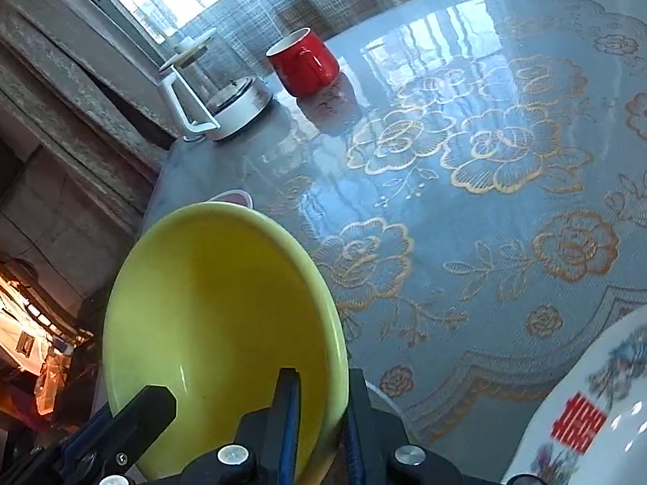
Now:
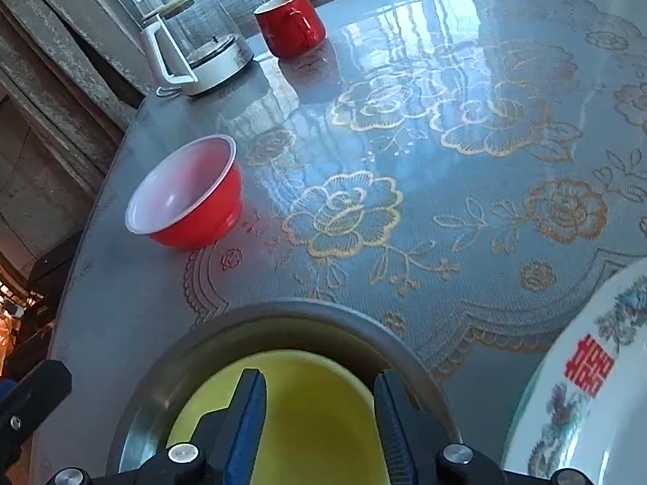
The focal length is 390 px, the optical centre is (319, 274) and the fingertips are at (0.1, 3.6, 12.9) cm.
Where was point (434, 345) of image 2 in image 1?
[439, 397]
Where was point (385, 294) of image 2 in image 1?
[395, 346]
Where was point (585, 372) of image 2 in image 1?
[574, 431]
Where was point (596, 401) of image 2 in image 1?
[585, 459]
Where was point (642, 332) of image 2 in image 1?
[638, 384]
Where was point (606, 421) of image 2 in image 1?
[597, 478]
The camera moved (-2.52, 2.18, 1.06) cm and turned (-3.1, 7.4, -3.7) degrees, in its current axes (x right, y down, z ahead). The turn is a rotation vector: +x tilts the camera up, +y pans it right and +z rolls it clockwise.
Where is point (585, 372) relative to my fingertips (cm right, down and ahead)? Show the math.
Same point in image 1: (574, 431)
Lens distortion: large, but it has little effect on this depth
Without the rotation = (574, 431) rotated by (3.1, -7.4, 3.7) degrees = (494, 410)
Parallax in x = 494 - 585 = -91 px
Pixels from centre = 494 - 319 = 175 px
Depth = (focal length × move right - pixels from centre × move ahead) / parallax = (390 × (-2.52) - 175 × 1.06) / (-91) = (-982.8 - 185.5) / (-91) = -1168.3 / (-91) = 12.8 cm
Right of the camera ≈ 10.9 cm
Down from the camera ≈ 4.0 cm
Offset = (right, down, depth) - fingertips = (10.9, 4.0, 12.8) - (0.1, 3.6, 12.9) = (10.8, 0.4, -0.1) cm
Between the fingers? no
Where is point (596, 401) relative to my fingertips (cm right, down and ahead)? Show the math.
Same point in image 1: (585, 459)
Lens distortion: large, but it has little effect on this depth
Without the rotation = (585, 459) rotated by (3.1, -7.4, 3.7) degrees = (501, 435)
Parallax in x = 501 - 596 = -95 px
Pixels from centre = 501 - 319 = 182 px
Depth = (focal length × move right - pixels from centre × move ahead) / parallax = (390 × (-2.52) - 182 × 1.06) / (-95) = (-982.8 - 192.92) / (-95) = -1175.72 / (-95) = 12.4 cm
Right of the camera ≈ 11.4 cm
Down from the camera ≈ 5.2 cm
Offset = (right, down, depth) - fingertips = (11.4, 5.2, 12.4) - (0.1, 3.6, 12.9) = (11.3, 1.6, -0.5) cm
Between the fingers? no
